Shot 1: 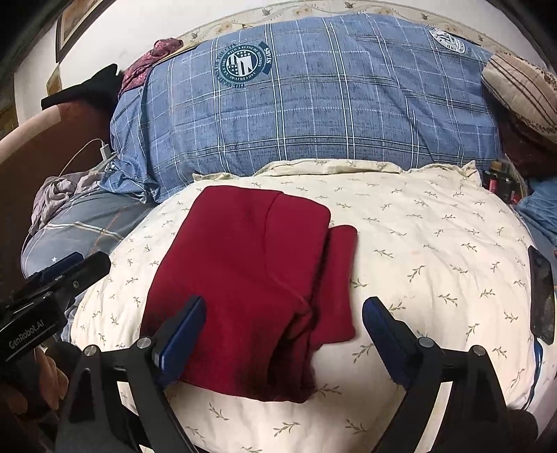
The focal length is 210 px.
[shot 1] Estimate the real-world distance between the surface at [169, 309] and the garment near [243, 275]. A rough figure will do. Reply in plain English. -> About 85 millimetres.
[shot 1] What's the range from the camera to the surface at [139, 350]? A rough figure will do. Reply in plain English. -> 62 millimetres from the camera.
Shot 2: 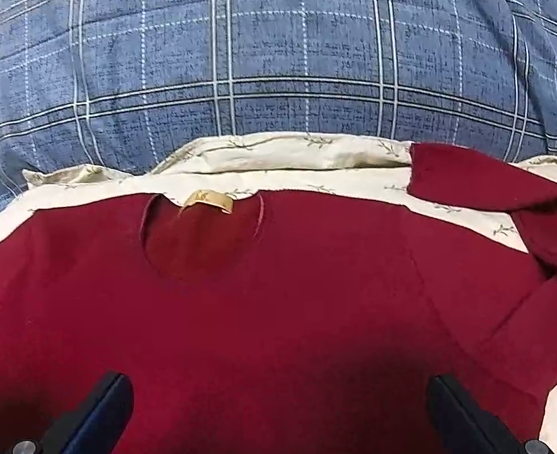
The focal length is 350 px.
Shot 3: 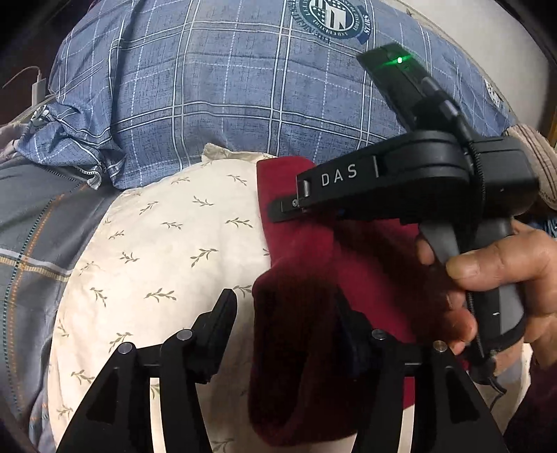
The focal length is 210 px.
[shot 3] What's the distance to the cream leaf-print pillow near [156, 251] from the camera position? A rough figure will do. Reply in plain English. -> It's roughly 170 millimetres from the lens.
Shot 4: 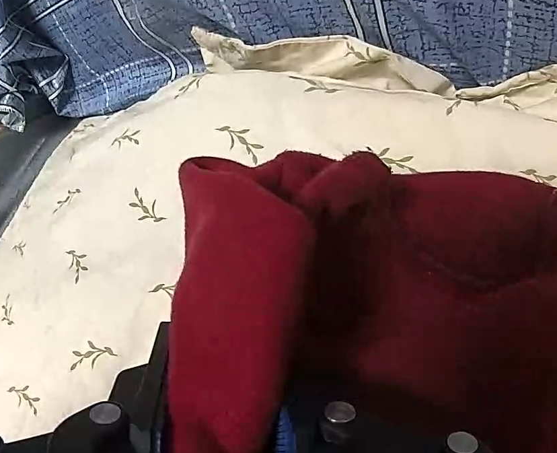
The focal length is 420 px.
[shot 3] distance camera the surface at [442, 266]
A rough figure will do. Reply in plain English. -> Around 91 millimetres.
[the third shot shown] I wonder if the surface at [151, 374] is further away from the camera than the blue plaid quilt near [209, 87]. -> no
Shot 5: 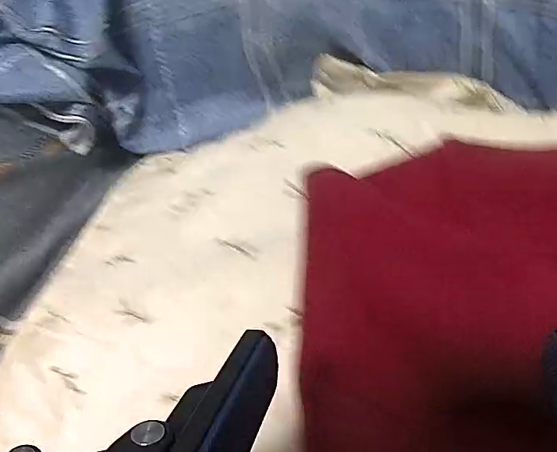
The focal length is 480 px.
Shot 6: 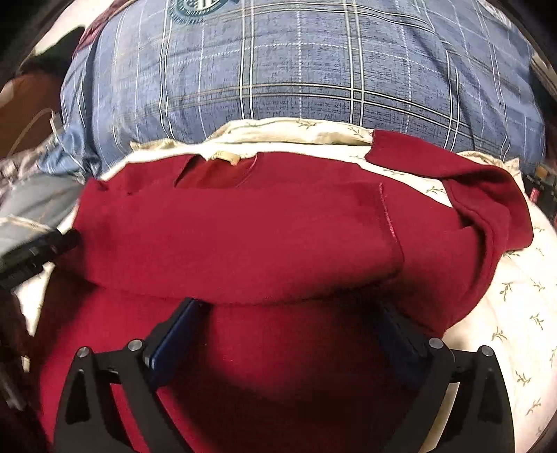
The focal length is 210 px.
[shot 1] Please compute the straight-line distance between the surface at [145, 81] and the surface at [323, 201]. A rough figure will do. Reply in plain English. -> My estimate is 667 millimetres.
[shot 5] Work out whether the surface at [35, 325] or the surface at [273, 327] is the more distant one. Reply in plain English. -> The surface at [35, 325] is farther.
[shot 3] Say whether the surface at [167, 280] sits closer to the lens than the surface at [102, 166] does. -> yes
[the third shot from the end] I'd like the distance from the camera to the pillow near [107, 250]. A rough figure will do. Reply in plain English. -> About 188 millimetres from the camera.
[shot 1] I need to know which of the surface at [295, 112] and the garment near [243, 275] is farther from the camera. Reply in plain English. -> the surface at [295, 112]
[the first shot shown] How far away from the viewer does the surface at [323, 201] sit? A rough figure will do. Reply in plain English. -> It's about 359 millimetres away.
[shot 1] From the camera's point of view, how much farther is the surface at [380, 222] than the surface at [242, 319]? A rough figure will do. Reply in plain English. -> It's 123 millimetres deeper.
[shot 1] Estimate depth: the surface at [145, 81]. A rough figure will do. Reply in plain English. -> About 436 millimetres.
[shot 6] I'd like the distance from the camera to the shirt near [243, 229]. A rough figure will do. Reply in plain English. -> Somewhere near 133 millimetres.
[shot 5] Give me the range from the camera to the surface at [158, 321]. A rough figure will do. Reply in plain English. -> Looks like 200 millimetres.
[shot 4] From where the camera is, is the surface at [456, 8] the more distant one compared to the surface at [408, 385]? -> yes
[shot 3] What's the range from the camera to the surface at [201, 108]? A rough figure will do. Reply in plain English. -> Estimated at 249 millimetres.
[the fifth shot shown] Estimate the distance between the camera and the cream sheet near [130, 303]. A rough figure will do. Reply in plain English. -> Roughly 214 millimetres.
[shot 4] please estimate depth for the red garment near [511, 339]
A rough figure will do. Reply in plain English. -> I'd say 108 millimetres.
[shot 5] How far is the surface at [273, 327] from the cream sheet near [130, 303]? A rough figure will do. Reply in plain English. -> About 72 millimetres, straight-line.
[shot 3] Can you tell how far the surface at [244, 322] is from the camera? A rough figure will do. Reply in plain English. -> 144 millimetres from the camera.
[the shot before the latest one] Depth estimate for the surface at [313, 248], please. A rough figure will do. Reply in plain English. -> 184 millimetres or so.
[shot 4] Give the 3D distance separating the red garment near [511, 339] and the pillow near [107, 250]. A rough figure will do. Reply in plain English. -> Just about 176 millimetres.
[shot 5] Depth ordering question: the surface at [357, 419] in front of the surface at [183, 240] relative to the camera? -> yes
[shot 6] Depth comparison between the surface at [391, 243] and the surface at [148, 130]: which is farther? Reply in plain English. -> the surface at [148, 130]
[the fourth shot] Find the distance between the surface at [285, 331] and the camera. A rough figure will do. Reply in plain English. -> Close to 98 millimetres.
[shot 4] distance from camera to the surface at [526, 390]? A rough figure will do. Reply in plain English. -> About 100 millimetres from the camera.
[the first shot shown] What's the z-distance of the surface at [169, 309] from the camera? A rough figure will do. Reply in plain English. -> I'd estimate 182 millimetres.
